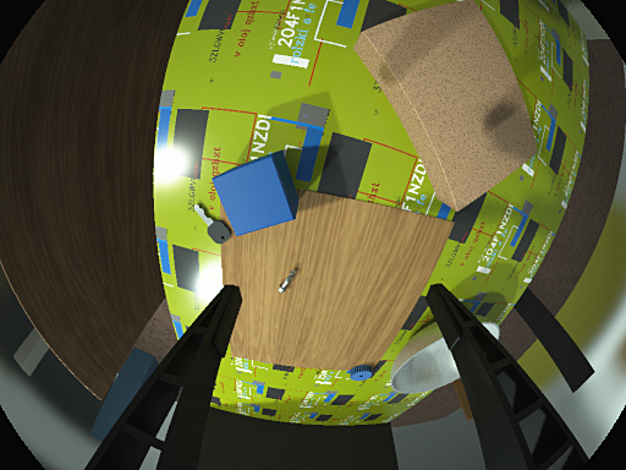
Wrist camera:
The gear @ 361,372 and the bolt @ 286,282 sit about 23.0cm from each other.
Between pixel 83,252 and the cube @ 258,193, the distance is 55.6cm.
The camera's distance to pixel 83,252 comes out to 33.2cm.
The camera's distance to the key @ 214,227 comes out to 21.6cm.
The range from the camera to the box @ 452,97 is 12.6cm.
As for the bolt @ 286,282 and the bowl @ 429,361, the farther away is the bowl.
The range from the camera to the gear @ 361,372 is 32.3cm.
